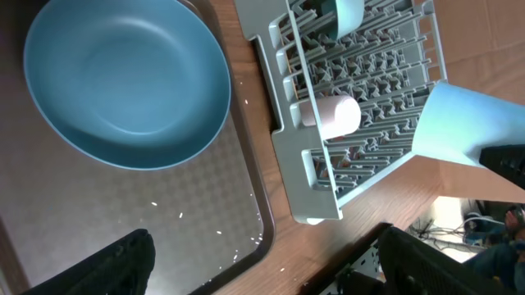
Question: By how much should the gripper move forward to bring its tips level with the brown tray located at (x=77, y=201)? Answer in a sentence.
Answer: The along-axis distance from the fingertips to the brown tray works out to 157 mm.

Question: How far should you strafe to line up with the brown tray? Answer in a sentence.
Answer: The TCP must translate sideways to align with the brown tray, by 200 mm left.

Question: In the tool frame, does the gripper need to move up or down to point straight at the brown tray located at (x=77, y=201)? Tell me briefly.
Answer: It's down.

